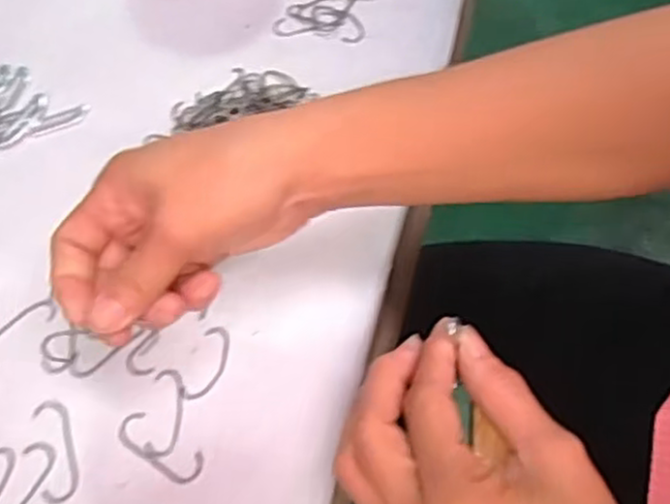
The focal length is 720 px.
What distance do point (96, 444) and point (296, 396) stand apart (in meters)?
0.098

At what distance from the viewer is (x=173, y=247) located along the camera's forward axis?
0.935 ft

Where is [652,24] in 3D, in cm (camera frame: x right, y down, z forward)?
(13.1, -9.3, 29.8)

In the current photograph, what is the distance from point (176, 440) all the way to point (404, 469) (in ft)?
0.442

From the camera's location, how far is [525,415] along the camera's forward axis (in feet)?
0.846

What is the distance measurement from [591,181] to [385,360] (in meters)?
0.120

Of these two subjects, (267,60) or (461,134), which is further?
(267,60)

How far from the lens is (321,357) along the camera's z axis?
0.371m

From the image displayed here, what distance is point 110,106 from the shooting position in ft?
1.437

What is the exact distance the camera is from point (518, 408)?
0.260 meters

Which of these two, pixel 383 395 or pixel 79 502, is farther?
pixel 79 502

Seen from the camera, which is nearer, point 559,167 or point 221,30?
point 559,167

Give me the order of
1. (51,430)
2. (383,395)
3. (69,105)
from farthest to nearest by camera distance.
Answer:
(69,105) → (51,430) → (383,395)

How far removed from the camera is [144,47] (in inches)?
17.86

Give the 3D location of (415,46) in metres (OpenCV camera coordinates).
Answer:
(0.053, -0.132, 0.469)

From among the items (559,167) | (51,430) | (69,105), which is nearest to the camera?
(559,167)

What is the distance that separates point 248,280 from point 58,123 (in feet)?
0.514

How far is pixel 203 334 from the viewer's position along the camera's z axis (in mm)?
370

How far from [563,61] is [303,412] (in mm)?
200

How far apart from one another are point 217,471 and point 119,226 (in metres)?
0.124

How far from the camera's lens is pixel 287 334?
374mm

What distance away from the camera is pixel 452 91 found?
0.291 m

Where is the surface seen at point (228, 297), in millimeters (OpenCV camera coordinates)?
(-56, 24, 379)
